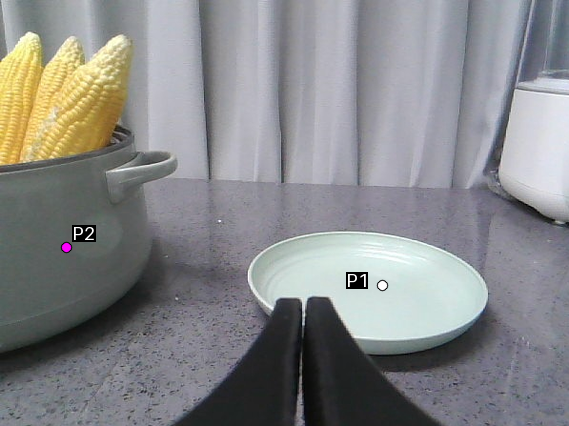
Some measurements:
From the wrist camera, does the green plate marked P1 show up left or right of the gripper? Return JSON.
{"result": "right"}

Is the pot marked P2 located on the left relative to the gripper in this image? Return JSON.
{"result": true}

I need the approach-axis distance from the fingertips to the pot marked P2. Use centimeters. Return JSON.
{"result_cm": 18.6}

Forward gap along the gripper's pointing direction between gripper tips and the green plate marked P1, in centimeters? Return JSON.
{"result_cm": 27.6}

